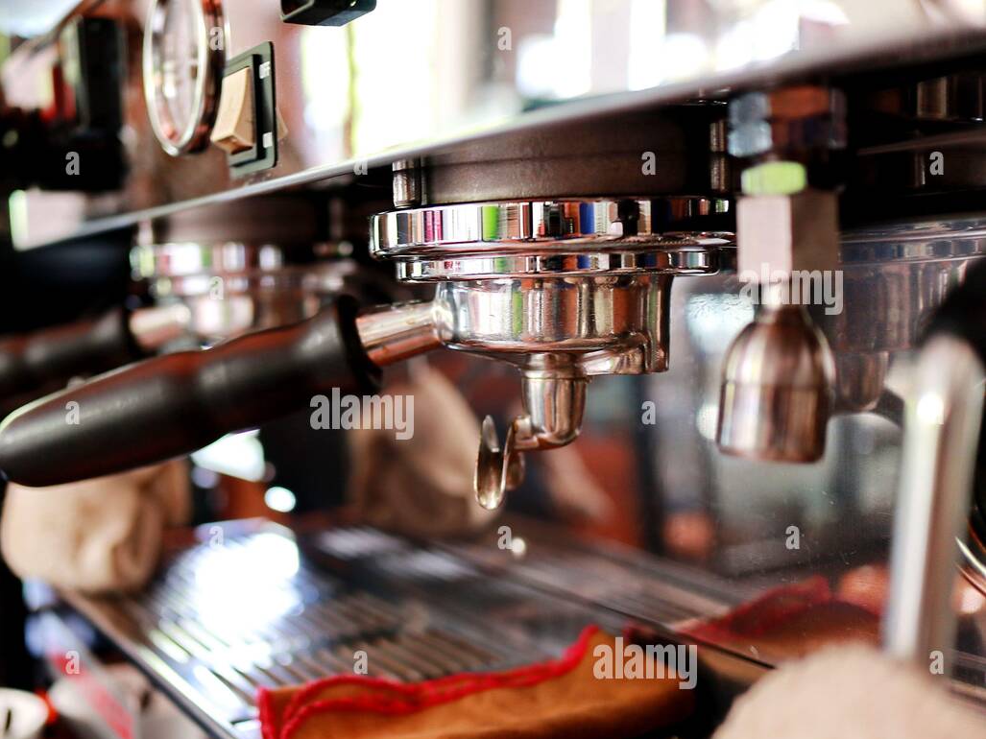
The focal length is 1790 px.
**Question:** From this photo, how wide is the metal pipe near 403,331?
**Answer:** 1.5cm

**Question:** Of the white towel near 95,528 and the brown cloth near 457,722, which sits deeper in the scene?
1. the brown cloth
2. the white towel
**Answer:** 2

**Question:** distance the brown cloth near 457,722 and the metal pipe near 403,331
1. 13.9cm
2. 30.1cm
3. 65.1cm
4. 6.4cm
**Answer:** 1

